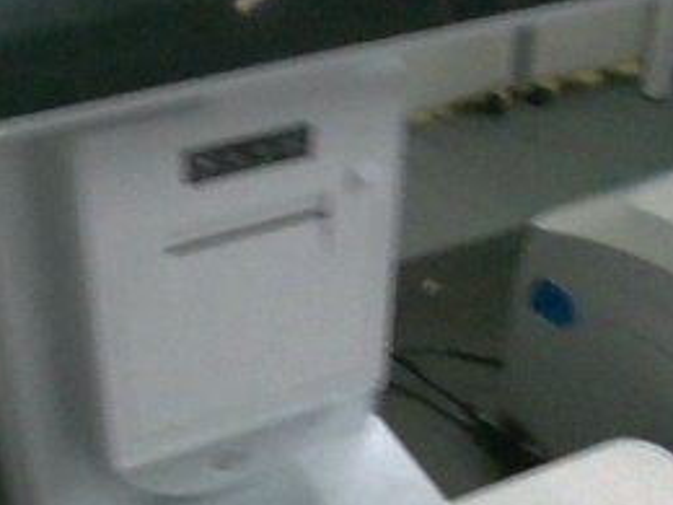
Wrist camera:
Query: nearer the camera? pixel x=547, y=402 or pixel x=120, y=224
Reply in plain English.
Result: Between pixel x=547, y=402 and pixel x=120, y=224, the one closer to the camera is pixel x=120, y=224.
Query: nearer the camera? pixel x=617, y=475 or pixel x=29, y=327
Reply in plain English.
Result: Between pixel x=617, y=475 and pixel x=29, y=327, the one closer to the camera is pixel x=29, y=327.
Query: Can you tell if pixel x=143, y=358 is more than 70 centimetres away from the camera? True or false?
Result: false
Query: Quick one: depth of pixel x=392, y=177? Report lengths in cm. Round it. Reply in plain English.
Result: Pixel x=392, y=177 has a depth from the camera of 41 centimetres.
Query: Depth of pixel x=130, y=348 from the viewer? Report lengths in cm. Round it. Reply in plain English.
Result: Along the camera's viewing axis, pixel x=130, y=348 is 38 centimetres out.
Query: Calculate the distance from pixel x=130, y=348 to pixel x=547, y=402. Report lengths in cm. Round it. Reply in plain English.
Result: Between pixel x=130, y=348 and pixel x=547, y=402, the distance is 26 centimetres.
